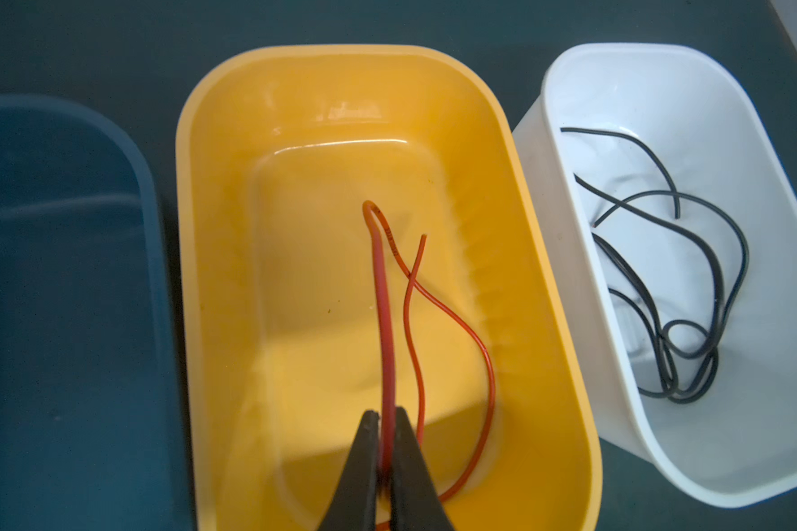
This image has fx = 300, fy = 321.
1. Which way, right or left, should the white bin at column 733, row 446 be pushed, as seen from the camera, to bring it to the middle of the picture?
Left
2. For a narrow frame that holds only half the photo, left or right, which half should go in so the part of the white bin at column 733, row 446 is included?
Right
